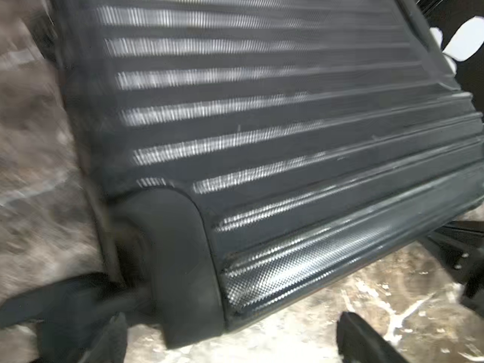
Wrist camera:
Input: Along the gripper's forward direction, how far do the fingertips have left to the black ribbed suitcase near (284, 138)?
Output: About 90 mm
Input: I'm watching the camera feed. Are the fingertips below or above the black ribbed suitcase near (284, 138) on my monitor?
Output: Below
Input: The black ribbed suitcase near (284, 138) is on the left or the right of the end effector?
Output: Right
